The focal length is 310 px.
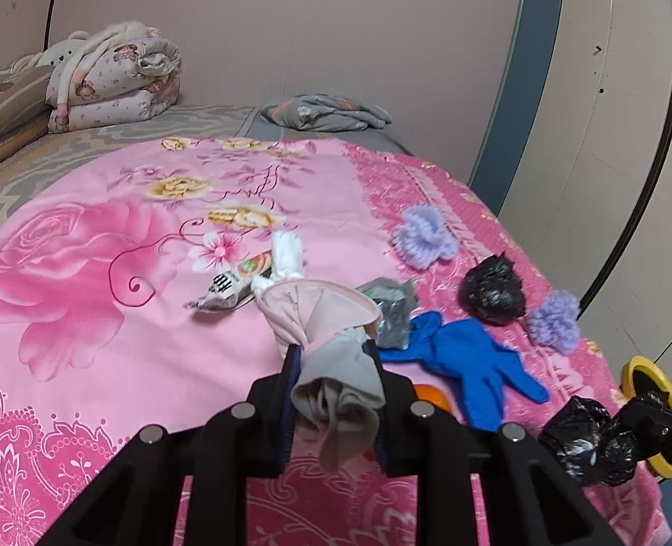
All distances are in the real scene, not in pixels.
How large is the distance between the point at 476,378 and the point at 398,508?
0.109 meters

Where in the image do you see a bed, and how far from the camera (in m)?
(82, 317), 0.193 m

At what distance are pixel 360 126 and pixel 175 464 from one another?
1.293 metres

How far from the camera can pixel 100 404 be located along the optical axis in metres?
0.142

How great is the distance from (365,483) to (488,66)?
1.946 metres

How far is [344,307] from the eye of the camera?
135mm

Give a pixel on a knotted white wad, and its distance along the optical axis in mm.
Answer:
[288,253], 262 mm

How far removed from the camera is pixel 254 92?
55.08 inches

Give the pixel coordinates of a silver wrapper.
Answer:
[392, 310]

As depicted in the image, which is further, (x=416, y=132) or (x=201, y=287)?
(x=416, y=132)

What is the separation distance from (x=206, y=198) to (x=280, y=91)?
4.403 feet

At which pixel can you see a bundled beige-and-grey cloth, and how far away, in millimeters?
(325,332), 119 millimeters

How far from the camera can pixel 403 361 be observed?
0.223 meters

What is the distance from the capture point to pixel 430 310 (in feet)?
0.884

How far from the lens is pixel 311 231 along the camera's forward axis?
354mm

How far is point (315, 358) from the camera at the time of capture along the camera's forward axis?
0.328 ft

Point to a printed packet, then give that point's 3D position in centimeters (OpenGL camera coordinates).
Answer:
(231, 285), at (-8.5, -1.0, -23.8)

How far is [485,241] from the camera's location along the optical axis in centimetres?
45.3

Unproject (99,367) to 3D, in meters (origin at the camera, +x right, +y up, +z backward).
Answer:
(-0.172, -0.068, -0.164)

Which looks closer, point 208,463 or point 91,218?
point 208,463

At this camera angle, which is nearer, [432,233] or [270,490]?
[270,490]

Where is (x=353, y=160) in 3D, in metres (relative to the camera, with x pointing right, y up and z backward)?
(0.038, 0.244, -0.633)
